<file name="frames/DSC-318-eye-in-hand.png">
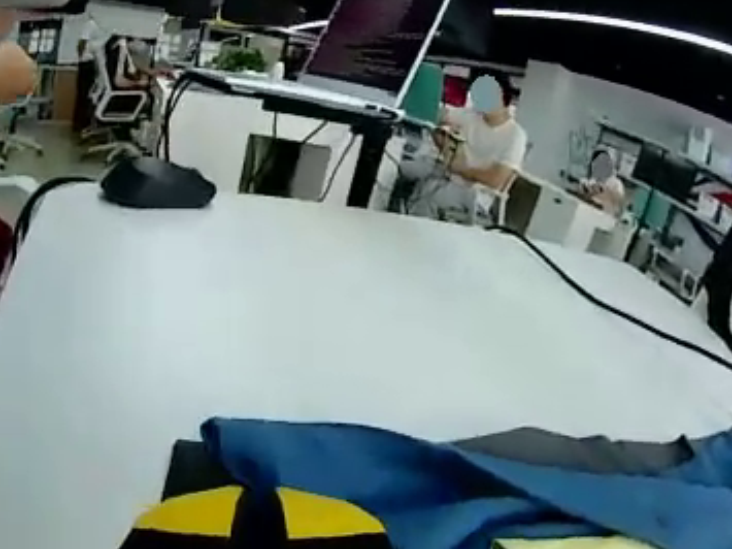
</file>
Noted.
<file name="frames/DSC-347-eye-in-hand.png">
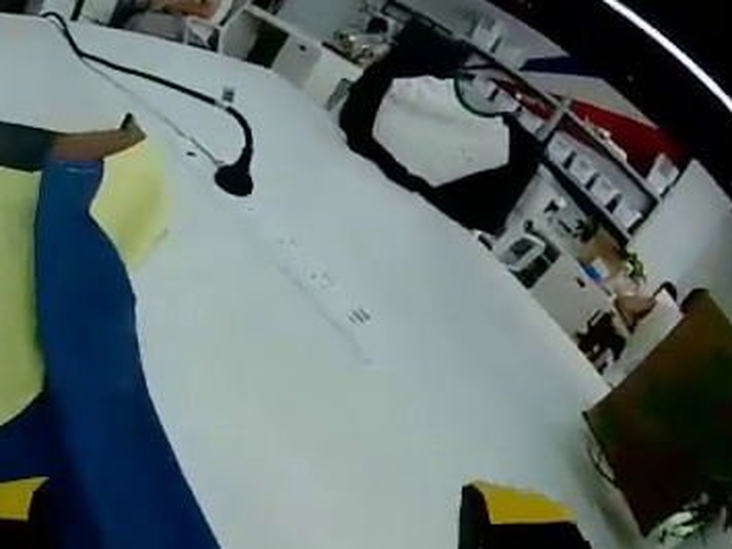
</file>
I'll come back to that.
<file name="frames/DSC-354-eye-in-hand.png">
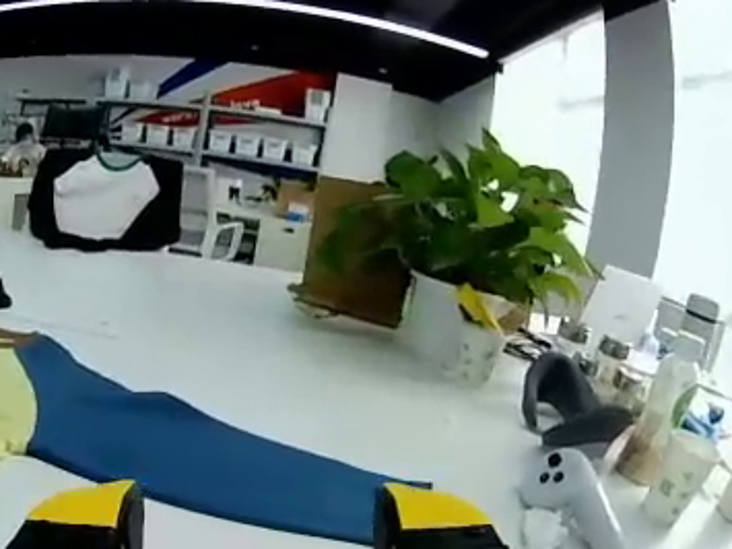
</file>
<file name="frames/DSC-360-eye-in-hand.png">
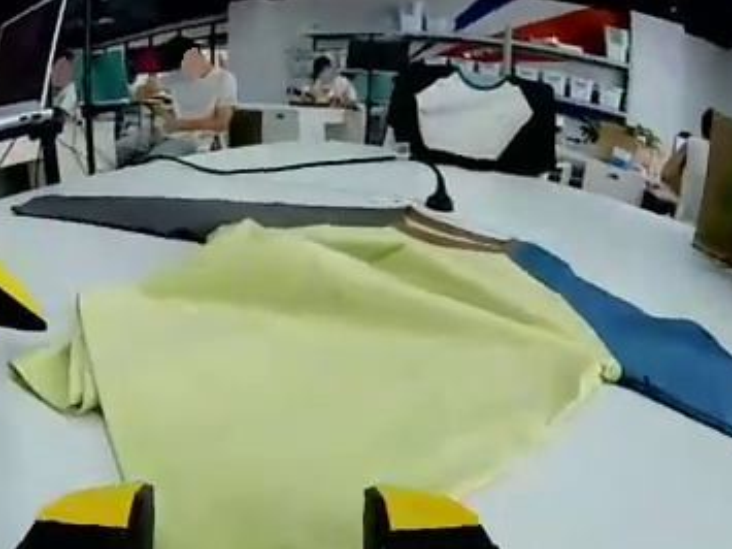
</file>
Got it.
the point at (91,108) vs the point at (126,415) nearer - the point at (126,415)
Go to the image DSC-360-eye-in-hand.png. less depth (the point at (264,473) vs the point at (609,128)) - the point at (264,473)
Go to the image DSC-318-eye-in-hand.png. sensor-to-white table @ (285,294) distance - 0.257m
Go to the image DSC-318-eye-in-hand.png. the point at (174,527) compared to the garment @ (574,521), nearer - the point at (174,527)
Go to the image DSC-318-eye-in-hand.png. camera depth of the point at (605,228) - 3.362m
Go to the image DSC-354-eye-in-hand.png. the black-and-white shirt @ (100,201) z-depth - 1.032m
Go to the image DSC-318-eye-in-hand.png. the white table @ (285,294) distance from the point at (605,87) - 6.454m
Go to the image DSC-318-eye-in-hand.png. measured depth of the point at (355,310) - 0.266m
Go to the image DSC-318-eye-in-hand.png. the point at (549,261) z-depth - 0.561m
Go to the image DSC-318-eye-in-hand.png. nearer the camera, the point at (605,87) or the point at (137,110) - the point at (137,110)
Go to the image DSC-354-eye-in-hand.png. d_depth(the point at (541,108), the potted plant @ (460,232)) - 2.617m
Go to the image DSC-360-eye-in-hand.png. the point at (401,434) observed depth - 0.172m
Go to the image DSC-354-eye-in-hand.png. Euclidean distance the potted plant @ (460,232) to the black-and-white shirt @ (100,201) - 0.976m
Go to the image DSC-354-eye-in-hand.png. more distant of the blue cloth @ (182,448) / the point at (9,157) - the point at (9,157)
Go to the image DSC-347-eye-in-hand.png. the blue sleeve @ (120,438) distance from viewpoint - 0.144m
